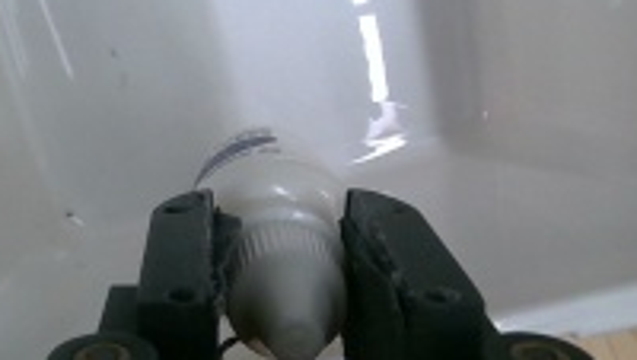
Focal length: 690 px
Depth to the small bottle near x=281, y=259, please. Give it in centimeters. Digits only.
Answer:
9.3
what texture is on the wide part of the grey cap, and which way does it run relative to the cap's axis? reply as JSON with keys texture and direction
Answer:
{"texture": "fine ridges", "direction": "along the axis"}
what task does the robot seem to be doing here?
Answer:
picking up or placing a bottle
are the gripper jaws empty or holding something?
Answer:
holding something
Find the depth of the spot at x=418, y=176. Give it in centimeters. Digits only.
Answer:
23.4
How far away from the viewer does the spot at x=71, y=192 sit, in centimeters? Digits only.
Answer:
22.7
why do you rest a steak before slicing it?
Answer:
Resting helps the meat hold on to its juices when it's cut.
